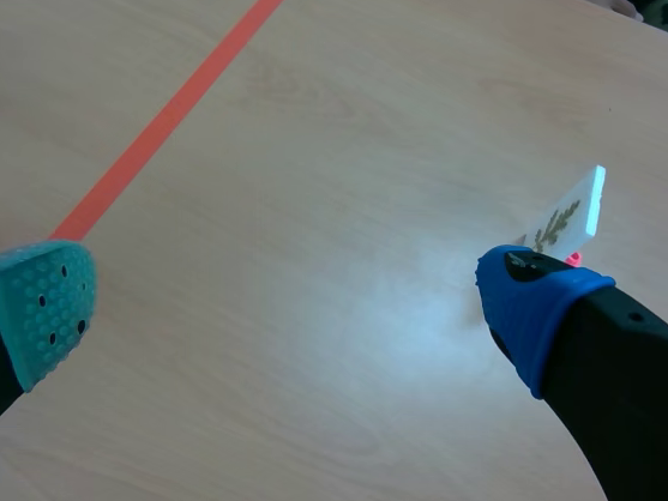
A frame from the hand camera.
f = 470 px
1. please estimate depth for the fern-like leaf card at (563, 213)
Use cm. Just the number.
31.2
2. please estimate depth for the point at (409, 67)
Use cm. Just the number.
44.3
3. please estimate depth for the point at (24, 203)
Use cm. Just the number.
33.7
